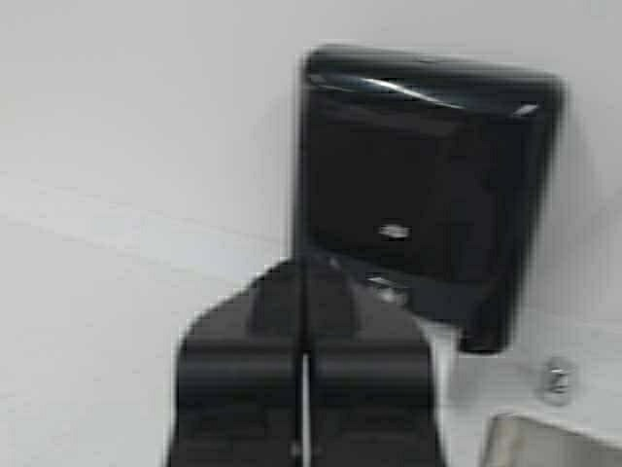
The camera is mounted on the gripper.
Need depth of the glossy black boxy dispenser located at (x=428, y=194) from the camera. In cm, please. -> roughly 70.9cm
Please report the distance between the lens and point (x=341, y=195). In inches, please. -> roughly 29.5in
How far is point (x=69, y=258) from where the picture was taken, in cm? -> roughly 110.7cm
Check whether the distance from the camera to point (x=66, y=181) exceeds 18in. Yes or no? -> yes
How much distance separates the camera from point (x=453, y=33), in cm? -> roughly 79.3cm
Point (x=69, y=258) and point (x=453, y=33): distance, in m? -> roughly 0.725m
